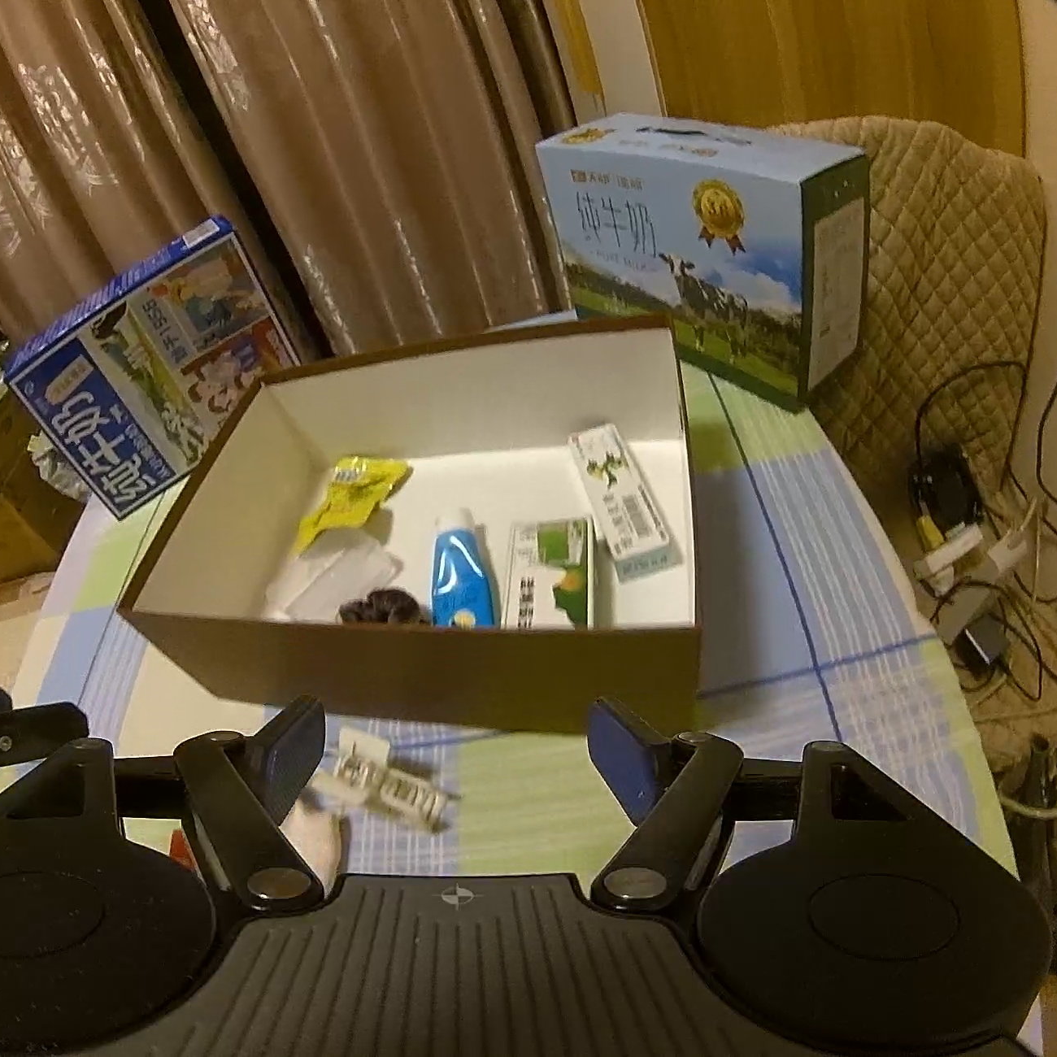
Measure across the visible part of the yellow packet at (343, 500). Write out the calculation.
Actual size: about 11.3 cm
Opposite edges: (295, 551), (384, 458)
Size in the image = sqrt((384 - 295)^2 + (551 - 458)^2) = 129 px
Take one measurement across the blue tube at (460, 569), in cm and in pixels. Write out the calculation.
Actual size: about 3.5 cm
Opposite edges: (433, 572), (483, 567)
Size in the image = sqrt((483 - 433)^2 + (572 - 567)^2) = 50 px
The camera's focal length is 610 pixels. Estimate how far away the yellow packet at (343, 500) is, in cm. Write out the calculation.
Distance from the camera = focal length * actual size / size in the image = 610 * 11.3 / 129 = 53.4 cm
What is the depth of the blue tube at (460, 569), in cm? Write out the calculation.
Distance from the camera = focal length * actual size / size in the image = 610 * 3.5 / 50 = 42.7 cm
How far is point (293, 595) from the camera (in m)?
0.48
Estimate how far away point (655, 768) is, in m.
0.09
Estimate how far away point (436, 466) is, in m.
0.52
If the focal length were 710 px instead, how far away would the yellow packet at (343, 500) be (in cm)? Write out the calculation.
Distance from the camera = focal length * actual size / size in the image = 710 * 11.3 / 129 = 62.2 cm
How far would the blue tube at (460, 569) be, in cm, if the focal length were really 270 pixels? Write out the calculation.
Distance from the camera = focal length * actual size / size in the image = 270 * 3.5 / 50 = 18.9 cm
